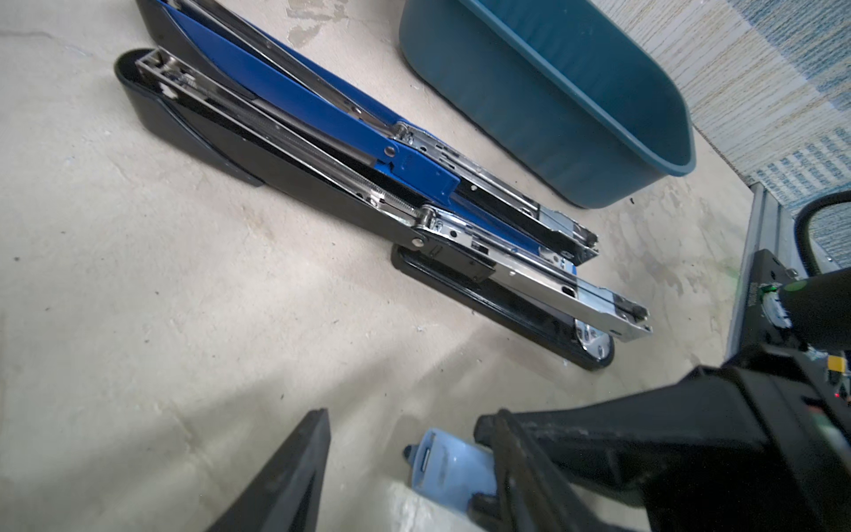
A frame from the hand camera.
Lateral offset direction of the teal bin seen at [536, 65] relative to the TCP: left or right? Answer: right
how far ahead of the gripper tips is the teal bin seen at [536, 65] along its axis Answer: about 14.7 cm
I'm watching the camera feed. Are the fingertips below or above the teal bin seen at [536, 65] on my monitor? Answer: below
